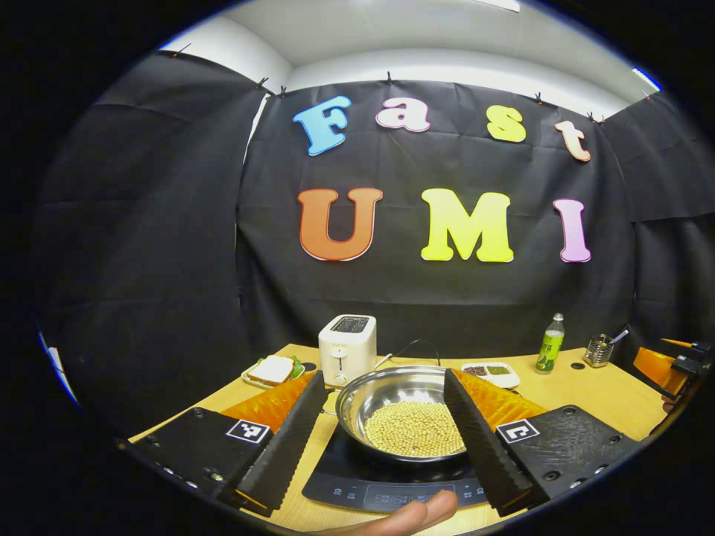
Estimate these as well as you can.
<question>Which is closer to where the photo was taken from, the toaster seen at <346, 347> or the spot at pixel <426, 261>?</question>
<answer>The toaster seen at <346, 347>.</answer>
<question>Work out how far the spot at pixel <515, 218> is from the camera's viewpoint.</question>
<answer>0.716 meters.</answer>
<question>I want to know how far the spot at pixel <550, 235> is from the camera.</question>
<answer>0.665 meters.</answer>
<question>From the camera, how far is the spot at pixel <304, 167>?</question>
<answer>0.878 meters.</answer>
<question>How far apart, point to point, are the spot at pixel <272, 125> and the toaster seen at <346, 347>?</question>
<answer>1.106 meters.</answer>
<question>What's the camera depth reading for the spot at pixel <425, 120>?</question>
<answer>0.777 meters.</answer>
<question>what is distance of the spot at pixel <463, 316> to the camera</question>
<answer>0.782 meters.</answer>
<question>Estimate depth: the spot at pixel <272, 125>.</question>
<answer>0.886 meters.</answer>
